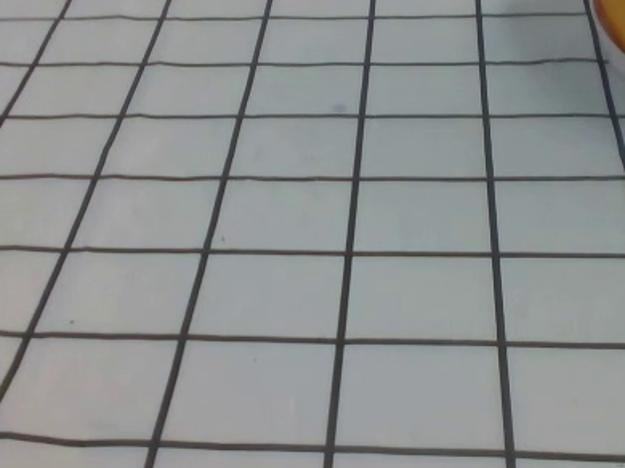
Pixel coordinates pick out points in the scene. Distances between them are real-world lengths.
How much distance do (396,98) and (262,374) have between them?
0.15m

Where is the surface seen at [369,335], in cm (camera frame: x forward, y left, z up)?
(29.6, -1.8, -3.1)

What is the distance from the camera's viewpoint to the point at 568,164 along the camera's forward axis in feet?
1.16

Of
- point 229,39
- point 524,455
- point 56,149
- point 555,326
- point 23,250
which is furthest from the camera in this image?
point 229,39

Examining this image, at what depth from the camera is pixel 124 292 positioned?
1.050 ft

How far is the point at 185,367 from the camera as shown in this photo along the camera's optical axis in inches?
11.54

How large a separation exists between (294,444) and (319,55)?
0.21 m

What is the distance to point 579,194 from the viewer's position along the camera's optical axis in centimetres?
33.9

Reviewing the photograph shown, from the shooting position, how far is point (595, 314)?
0.969ft

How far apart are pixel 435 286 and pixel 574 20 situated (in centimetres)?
17.9

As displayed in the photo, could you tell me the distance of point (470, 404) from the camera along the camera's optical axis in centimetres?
27.4

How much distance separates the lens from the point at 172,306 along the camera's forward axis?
12.33 inches

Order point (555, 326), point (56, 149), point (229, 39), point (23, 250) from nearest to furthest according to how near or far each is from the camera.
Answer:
point (555, 326) → point (23, 250) → point (56, 149) → point (229, 39)

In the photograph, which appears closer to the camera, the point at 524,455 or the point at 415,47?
the point at 524,455

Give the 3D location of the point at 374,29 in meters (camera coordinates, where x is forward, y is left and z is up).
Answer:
(0.435, -0.028, 0.092)

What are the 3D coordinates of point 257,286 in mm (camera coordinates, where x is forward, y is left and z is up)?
(317, 18, -17)

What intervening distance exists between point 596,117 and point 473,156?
5.3 centimetres

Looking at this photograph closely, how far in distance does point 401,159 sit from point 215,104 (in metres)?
0.09

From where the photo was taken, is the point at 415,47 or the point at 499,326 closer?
the point at 499,326

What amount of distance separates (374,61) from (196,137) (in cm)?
8.6

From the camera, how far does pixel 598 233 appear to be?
12.71 inches

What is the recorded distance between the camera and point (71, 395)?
288mm

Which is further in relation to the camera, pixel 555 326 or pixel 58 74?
pixel 58 74
